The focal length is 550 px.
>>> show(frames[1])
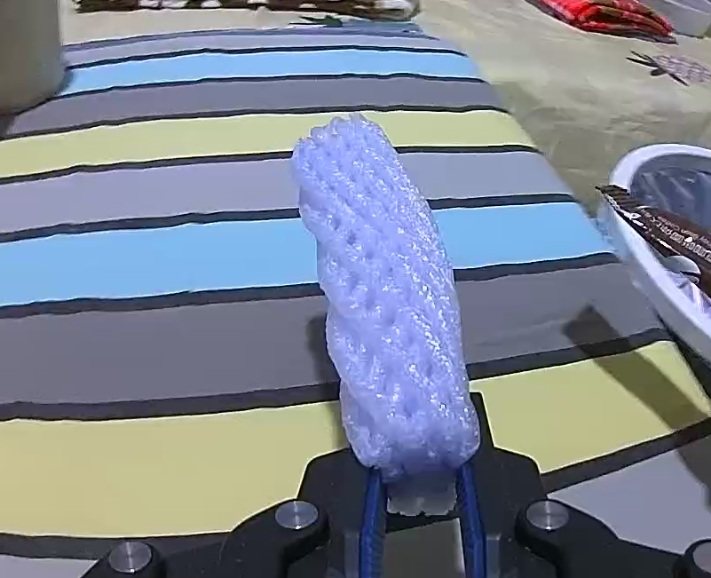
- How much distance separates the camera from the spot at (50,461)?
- 16.2 centimeters.
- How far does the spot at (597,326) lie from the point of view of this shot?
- 22.5 centimeters.
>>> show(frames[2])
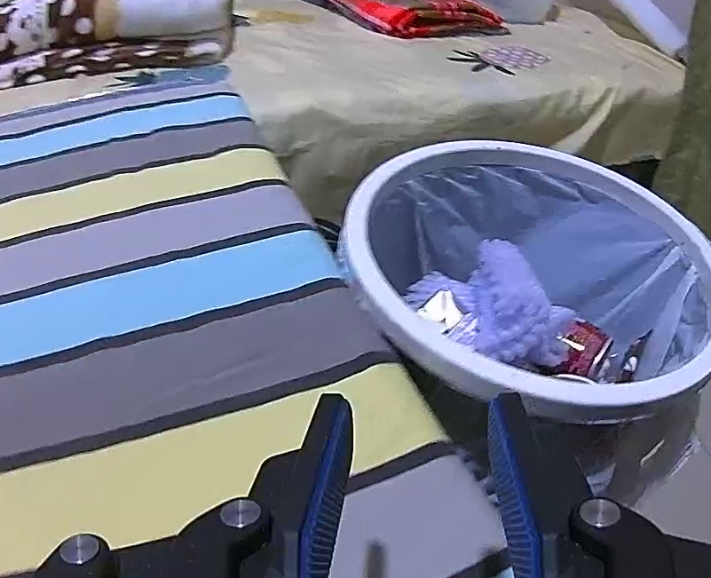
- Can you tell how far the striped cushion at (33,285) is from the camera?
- 25.6 centimeters.
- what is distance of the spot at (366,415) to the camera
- 21.7 centimeters.
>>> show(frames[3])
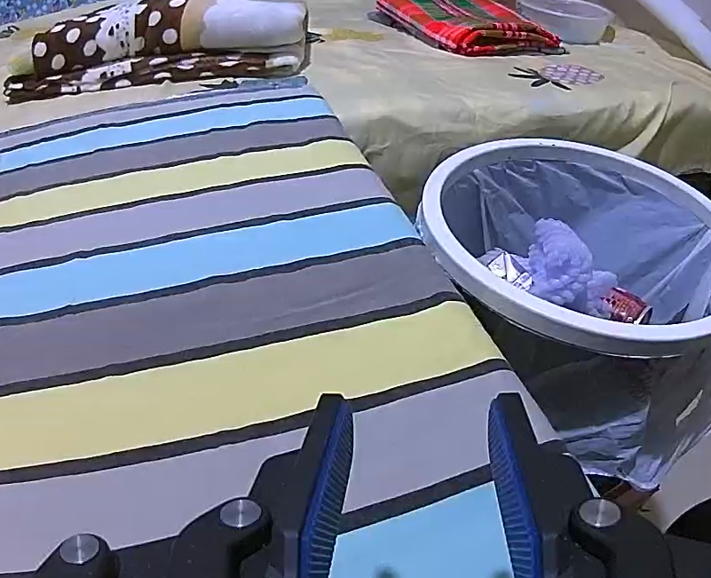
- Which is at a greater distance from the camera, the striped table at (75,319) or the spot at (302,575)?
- The striped table at (75,319).
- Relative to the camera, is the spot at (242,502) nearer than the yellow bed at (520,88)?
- Yes.
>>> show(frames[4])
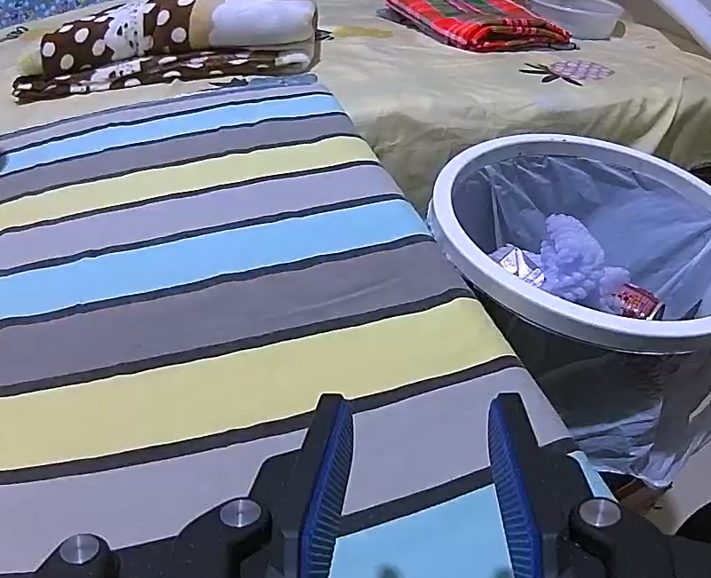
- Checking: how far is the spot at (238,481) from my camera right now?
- 20.0 centimeters.
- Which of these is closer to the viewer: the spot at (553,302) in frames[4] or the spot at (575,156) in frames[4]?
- The spot at (553,302) in frames[4].
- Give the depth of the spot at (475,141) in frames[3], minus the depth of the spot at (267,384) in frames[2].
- 47.9 centimeters.
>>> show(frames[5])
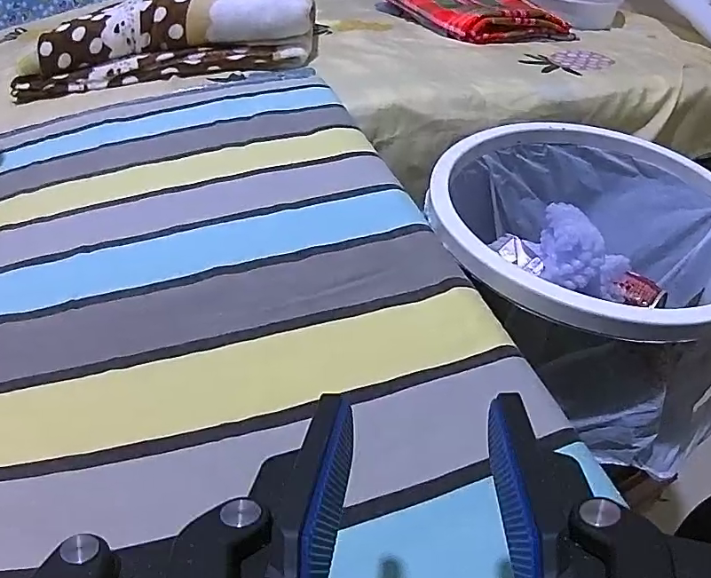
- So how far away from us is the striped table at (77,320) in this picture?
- 26.1 centimeters.
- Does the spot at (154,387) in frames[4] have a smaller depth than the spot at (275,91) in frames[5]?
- Yes.
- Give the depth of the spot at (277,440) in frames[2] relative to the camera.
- 20.5 centimeters.
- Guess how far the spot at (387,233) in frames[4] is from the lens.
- 32.5 centimeters.
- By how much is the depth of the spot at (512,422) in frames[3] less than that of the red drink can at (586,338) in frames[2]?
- 20.6 centimeters.
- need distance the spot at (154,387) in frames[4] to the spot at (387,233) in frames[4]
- 16.3 centimeters.
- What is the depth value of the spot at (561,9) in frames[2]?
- 110.6 centimeters.
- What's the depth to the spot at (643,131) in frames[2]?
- 82.7 centimeters.
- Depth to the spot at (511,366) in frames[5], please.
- 23.4 centimeters.
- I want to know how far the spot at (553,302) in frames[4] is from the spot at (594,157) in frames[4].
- 22.0 centimeters.
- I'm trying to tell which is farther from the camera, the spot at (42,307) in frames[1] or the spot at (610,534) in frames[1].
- The spot at (42,307) in frames[1].
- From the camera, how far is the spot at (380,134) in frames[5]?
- 66.3 centimeters.
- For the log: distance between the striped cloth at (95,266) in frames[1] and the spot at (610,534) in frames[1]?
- 22.5 centimeters.
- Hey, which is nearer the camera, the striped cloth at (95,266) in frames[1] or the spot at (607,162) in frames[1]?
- The striped cloth at (95,266) in frames[1].
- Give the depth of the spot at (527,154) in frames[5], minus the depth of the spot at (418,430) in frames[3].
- 20.2 centimeters.
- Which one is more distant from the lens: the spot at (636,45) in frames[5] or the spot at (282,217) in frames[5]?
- The spot at (636,45) in frames[5].
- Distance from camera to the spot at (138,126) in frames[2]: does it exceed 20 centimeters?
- Yes.
